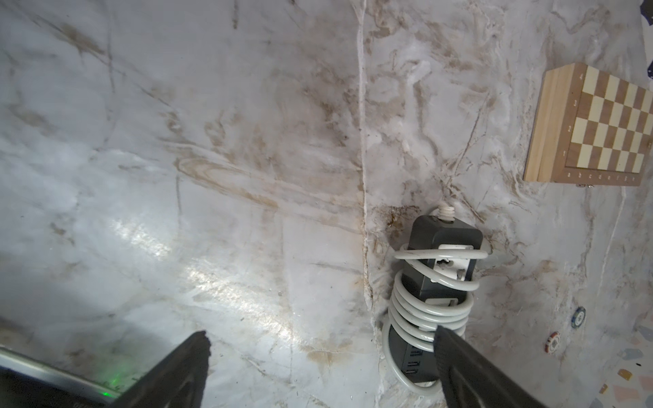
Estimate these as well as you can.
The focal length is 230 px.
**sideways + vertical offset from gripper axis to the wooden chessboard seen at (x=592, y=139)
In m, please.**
Right 0.339 m, up 0.035 m.

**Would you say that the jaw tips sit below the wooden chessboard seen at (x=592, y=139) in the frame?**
Yes.

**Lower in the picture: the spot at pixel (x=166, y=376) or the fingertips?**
The spot at pixel (x=166, y=376).

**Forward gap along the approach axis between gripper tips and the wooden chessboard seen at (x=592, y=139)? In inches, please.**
~9.1 in.

